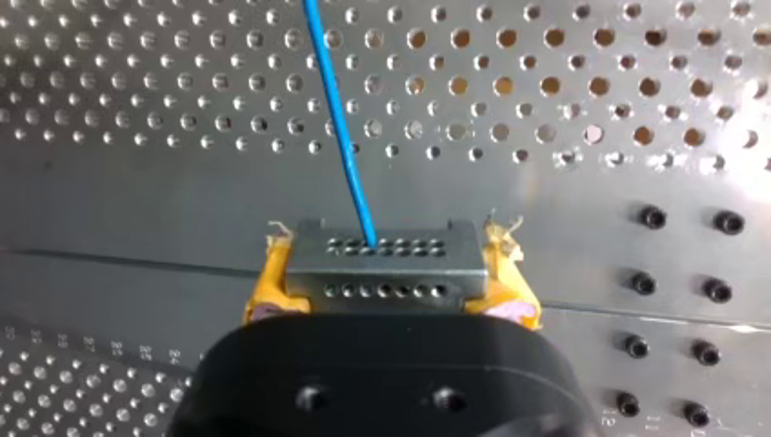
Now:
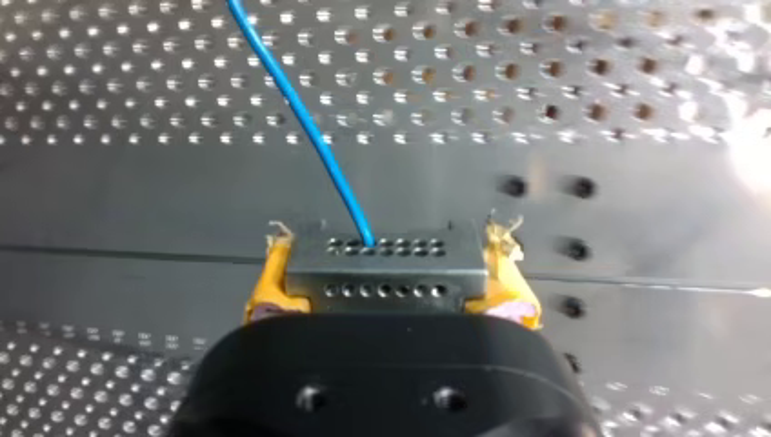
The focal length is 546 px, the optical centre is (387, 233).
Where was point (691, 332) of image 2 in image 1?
out of view
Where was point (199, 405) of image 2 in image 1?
on the gripper
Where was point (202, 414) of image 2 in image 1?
on the gripper
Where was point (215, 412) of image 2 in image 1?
on the gripper
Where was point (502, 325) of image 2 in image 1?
on the gripper
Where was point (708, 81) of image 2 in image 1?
out of view
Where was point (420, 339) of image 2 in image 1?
on the gripper
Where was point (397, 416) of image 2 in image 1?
on the gripper
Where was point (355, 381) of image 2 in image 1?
on the gripper
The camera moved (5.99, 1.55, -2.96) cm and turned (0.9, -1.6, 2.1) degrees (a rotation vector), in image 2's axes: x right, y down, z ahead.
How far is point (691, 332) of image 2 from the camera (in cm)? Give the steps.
Same point in image 1: out of view, so can't triangulate
Depth by eye: about 26.3 cm
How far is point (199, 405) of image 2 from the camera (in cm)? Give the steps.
Same point in image 1: it moves with the camera, so can't triangulate
Depth by eye: about 7.5 cm
